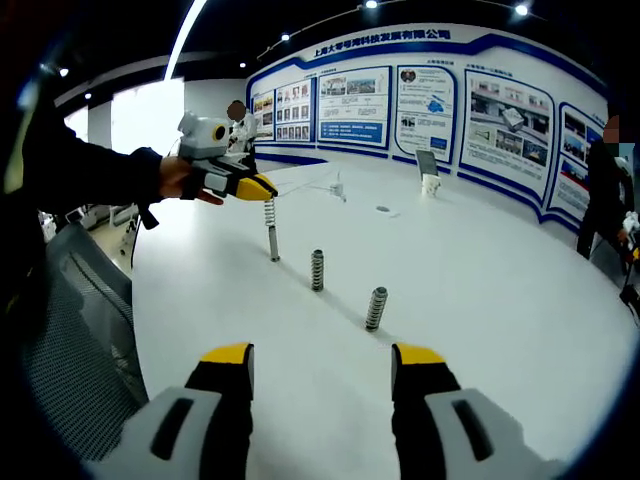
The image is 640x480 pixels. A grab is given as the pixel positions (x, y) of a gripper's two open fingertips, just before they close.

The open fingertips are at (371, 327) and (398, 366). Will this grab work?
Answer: No

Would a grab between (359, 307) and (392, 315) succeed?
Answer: Yes

